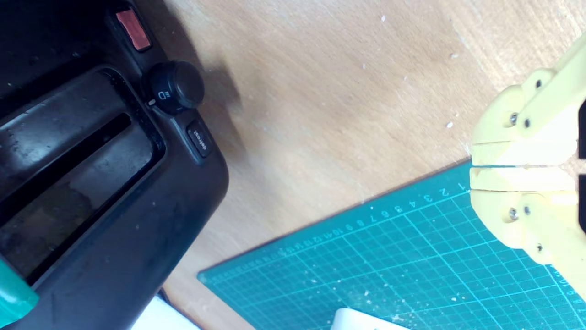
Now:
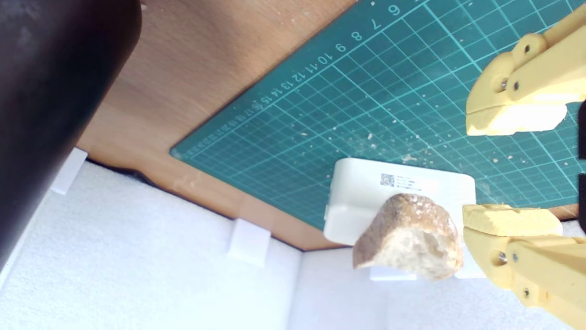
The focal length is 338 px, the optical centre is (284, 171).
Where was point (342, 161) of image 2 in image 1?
[342, 310]
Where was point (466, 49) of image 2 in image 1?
[433, 246]
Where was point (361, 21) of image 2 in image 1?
[363, 215]
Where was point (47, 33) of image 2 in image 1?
[185, 203]
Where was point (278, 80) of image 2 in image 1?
[302, 238]
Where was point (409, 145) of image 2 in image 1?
[397, 307]
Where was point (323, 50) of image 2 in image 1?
[337, 226]
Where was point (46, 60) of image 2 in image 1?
[180, 218]
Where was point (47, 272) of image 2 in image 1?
out of view
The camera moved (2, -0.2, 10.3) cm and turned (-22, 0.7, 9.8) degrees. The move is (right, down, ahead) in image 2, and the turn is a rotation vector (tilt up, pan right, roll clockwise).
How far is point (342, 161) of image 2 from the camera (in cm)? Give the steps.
In image 1: (342, 310)
Lens distortion: small
With the camera's turn undone = (342, 310) rotated by (22, -0.7, -9.8) degrees = (344, 163)
Parallax in x = 344 - 342 = 2 px, too small to triangulate
Depth by eye ≈ 35.8 cm
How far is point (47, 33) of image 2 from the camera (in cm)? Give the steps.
In image 1: (185, 203)
Lens distortion: small
With the camera's turn undone = (185, 203) rotated by (22, -0.7, -9.8) degrees = (173, 89)
Parallax in x = 173 - 47 = 126 px
Pixels from centre = 173 - 284 = -111 px
Depth = (focal length × move right - pixels from centre × move ahead) / parallax = (338 × 2 - (-111) × 10.3) / 126 = (676 - (-1143.3)) / 126 = 1819.3 / 126 = 14.4 cm
